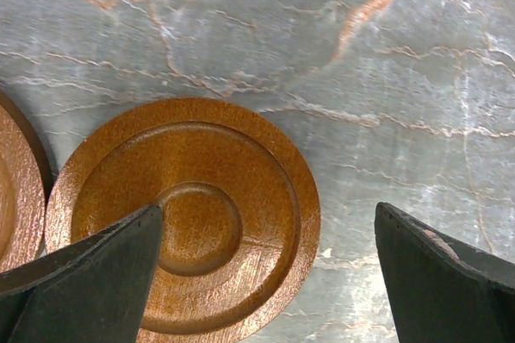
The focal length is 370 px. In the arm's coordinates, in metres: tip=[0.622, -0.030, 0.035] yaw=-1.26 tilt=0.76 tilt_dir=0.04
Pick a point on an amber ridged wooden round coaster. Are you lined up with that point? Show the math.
Amber ridged wooden round coaster: pixel (189, 154)
Spot straight below the gripper: (260, 205)
Gap right in the image ≈ -0.029 m
Gap up in the image ≈ 0.022 m
Image right, in the arm's axes = (cos(yaw), sin(yaw)) = (cos(-1.26), sin(-1.26)) = (0.306, -0.952)
Image up, in the arm's axes = (-sin(yaw), cos(yaw)) = (0.952, 0.306)
Move = gap right × image right + gap up × image up = -0.029 × (0.306, -0.952) + 0.022 × (0.952, 0.306) = (0.012, 0.034) m
Target = tip + move = (0.622, -0.030) + (0.012, 0.034) = (0.634, 0.004) m
Distance to move = √(0.012² + 0.034²) = 0.036 m
Lined up (within 0.02 m)? 0.036 ≥ 0.02, so no
